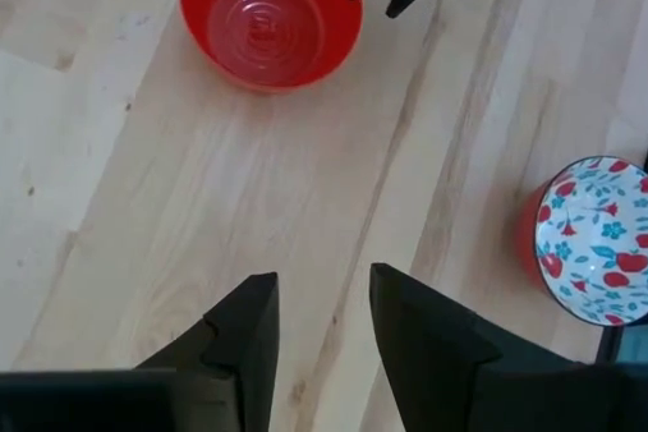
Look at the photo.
Does the floral bowl seen at column 594, row 238 fall outside a 200mm radius around the gripper's fingertips?
Answer: yes
Is it true that advancing the gripper 400mm would make its fingertips undershoot the plain red mini bowl seen at column 274, row 21?
Answer: no
In the photo, compared with the floral bowl seen at column 594, row 238, is the plain red mini bowl seen at column 274, row 21 down or up?
Answer: up
